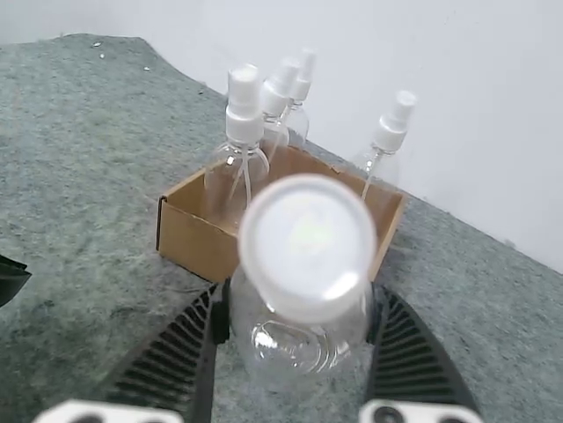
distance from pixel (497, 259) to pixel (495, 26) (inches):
8.6
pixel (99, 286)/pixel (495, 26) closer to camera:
pixel (99, 286)
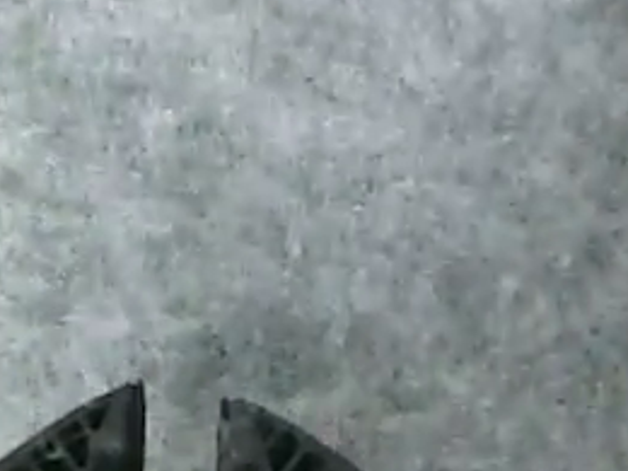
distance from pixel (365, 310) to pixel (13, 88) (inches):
2.1
